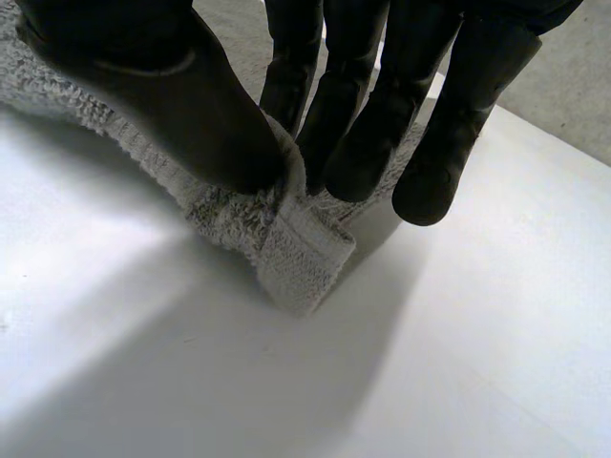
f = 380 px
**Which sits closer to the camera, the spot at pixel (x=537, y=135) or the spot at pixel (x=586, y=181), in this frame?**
Looks like the spot at pixel (x=586, y=181).

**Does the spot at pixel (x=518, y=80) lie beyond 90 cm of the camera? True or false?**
false

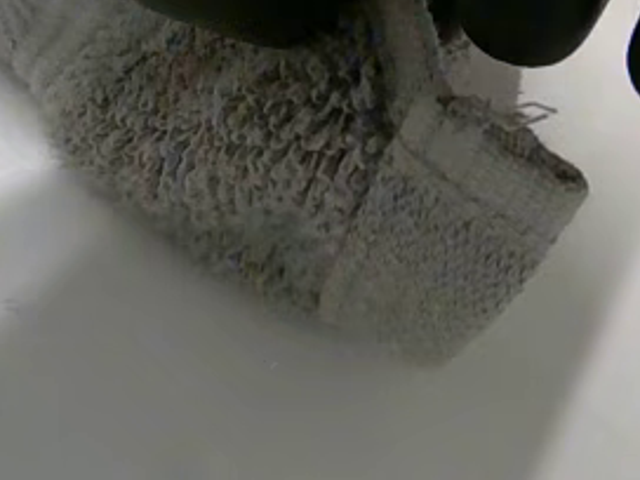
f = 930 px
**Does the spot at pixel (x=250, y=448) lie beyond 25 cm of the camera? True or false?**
false

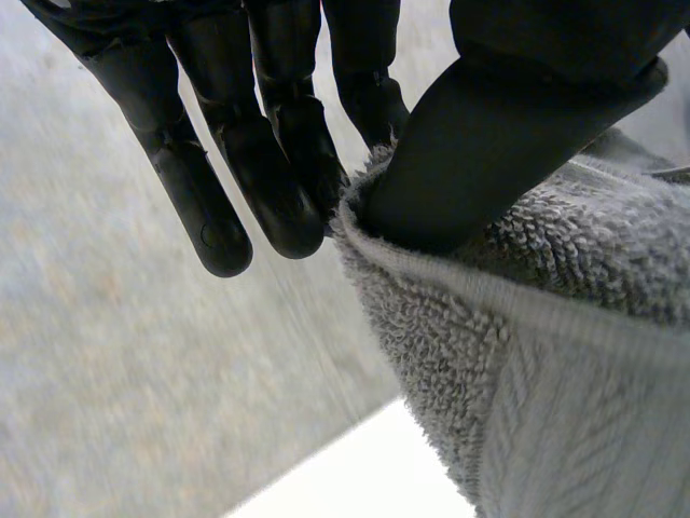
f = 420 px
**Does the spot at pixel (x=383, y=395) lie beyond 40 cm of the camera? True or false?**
true

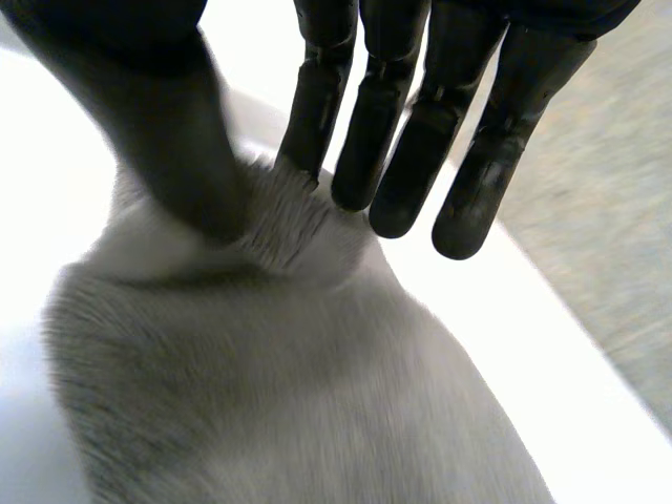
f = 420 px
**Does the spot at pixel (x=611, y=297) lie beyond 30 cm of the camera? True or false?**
true

